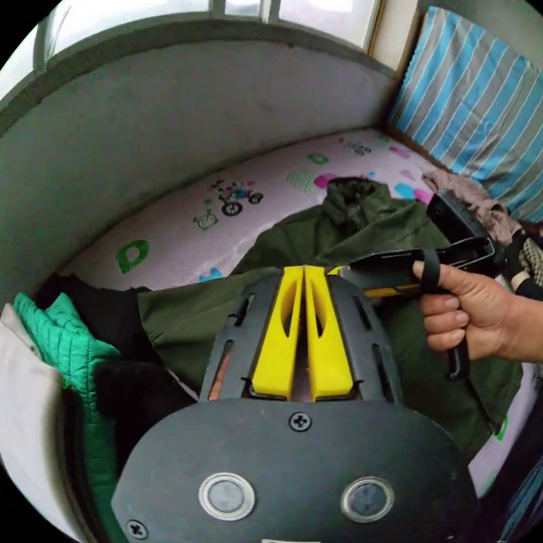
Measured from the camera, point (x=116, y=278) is 439 millimeters away.
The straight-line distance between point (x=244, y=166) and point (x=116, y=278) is 565 millimeters.
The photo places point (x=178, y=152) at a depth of 537 millimeters.
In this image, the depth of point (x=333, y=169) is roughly 701 millimeters.
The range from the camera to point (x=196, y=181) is 638 millimeters.
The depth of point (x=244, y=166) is 688 millimeters.
